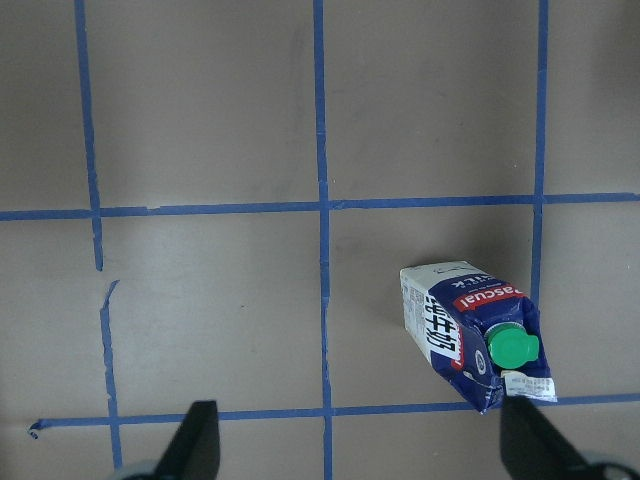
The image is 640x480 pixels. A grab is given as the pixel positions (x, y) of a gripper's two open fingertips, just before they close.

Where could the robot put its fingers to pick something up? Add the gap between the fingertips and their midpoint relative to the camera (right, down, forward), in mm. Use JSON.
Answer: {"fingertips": [[514, 284], [517, 392]], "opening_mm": 88, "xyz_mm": [147, 79, 357]}

